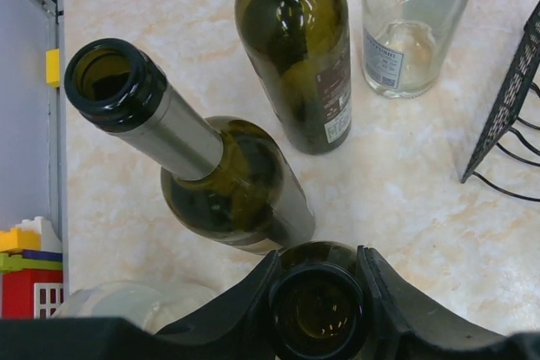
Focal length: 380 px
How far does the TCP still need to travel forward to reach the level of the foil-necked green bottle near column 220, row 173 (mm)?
52
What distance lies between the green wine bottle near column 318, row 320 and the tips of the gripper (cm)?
3.7
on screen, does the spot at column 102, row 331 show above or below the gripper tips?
below
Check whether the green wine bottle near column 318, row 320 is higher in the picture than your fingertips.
no
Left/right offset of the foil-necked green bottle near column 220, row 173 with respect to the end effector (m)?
0.052 to the left
